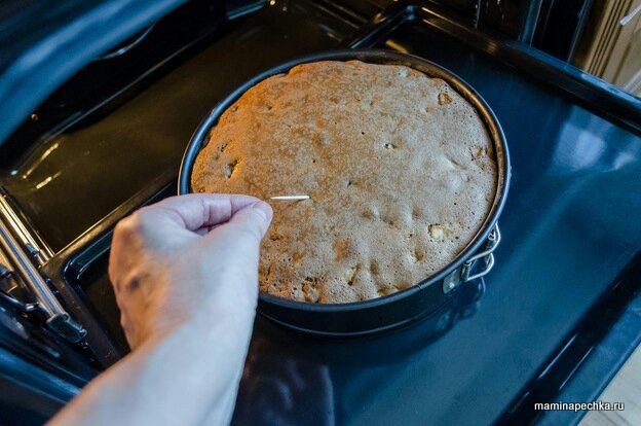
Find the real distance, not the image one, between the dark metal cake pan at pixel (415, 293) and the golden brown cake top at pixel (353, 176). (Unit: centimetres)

11.3

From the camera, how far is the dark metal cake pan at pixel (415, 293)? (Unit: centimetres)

60.3

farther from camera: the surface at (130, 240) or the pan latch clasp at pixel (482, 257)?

pan latch clasp at pixel (482, 257)

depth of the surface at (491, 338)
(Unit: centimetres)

66.5

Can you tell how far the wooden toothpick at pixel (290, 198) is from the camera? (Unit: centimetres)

66.0

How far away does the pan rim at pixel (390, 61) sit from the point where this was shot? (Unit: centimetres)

74.9

